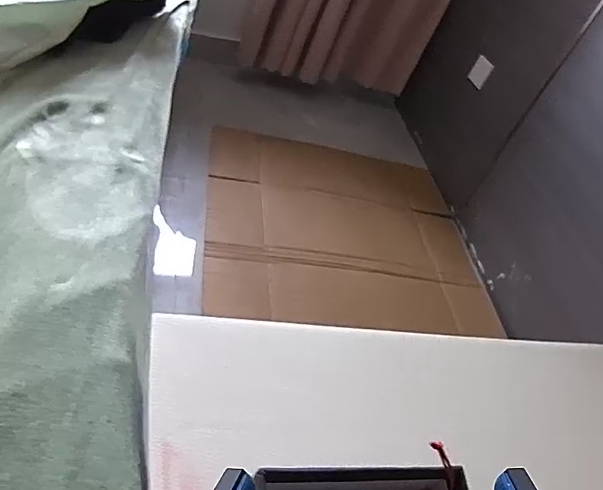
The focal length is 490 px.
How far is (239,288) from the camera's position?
3.015 feet

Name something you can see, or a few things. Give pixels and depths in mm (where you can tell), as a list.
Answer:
- red cord (438, 447)
- white table (369, 387): 295 mm

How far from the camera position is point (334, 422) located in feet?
0.880

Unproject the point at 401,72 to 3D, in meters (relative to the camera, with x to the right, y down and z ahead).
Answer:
(0.329, -0.624, 1.626)

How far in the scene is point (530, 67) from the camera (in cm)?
108.4

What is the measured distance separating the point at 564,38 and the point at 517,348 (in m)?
0.958

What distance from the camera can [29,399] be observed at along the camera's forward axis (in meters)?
0.223

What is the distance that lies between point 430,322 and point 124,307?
802 mm

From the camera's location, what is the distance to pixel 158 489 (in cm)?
21.0

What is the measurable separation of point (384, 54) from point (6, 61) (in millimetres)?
1345

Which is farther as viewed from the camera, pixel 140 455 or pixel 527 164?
pixel 527 164

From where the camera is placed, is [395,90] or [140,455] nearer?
[140,455]

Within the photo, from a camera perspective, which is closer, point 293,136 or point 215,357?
point 215,357

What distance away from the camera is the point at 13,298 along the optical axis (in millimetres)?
264

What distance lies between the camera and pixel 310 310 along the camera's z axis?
92.3 centimetres

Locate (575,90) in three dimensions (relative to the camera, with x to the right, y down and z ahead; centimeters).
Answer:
(58.6, -38.0, 92.5)

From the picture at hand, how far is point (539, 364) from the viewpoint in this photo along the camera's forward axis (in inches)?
14.05

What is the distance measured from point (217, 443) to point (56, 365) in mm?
104
